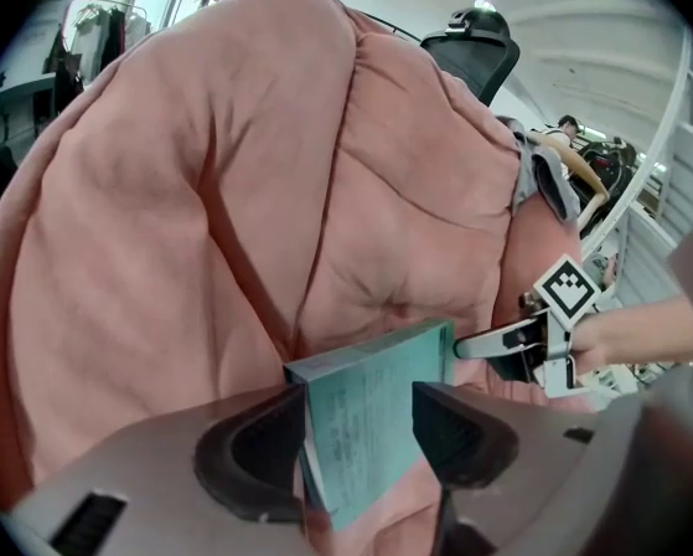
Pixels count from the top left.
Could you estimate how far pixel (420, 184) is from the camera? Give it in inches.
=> 9.1 in, roughly.
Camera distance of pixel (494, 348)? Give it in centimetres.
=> 19.0 cm from the camera.
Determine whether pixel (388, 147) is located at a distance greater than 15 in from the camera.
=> No
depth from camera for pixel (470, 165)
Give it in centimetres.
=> I'd say 21.7 cm.
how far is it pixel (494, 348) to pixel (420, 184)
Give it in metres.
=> It's about 0.239 m.
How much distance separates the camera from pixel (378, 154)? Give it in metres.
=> It's 0.200 m away.
